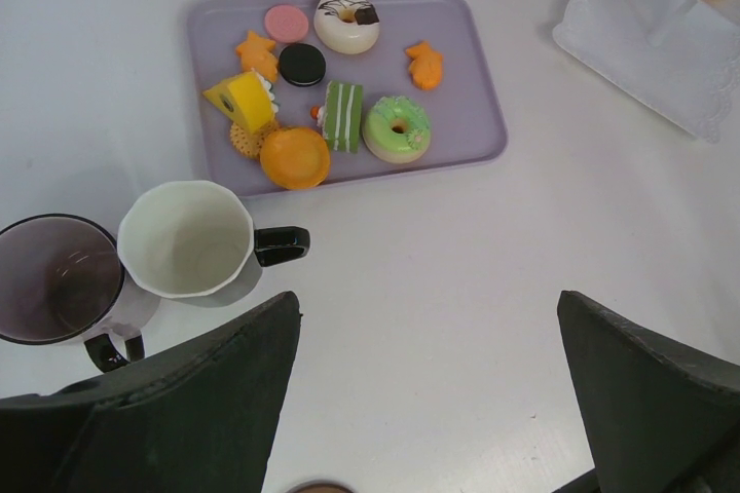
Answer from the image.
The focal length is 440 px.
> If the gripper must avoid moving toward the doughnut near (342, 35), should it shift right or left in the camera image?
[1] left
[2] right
[2] right
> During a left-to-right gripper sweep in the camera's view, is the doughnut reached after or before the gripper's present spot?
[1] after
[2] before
[2] before
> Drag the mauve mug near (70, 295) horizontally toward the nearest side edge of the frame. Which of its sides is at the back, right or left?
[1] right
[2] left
[1] right
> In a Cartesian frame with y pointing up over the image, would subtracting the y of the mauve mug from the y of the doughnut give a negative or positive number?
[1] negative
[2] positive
[2] positive
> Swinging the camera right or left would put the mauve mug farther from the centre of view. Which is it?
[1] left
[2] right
[2] right
